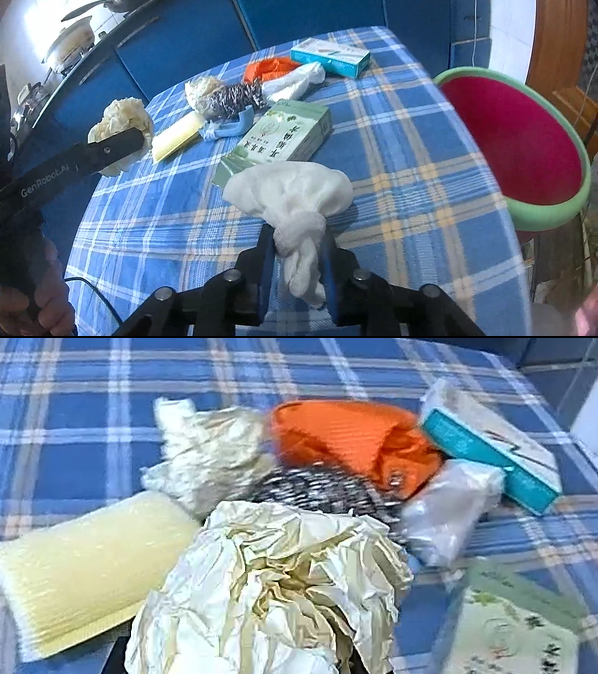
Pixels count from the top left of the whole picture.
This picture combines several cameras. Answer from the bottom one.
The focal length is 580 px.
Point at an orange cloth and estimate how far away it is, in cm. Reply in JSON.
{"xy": [352, 435], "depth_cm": 26.9}
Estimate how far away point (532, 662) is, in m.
0.199
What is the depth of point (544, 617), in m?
0.215
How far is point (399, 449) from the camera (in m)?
0.277
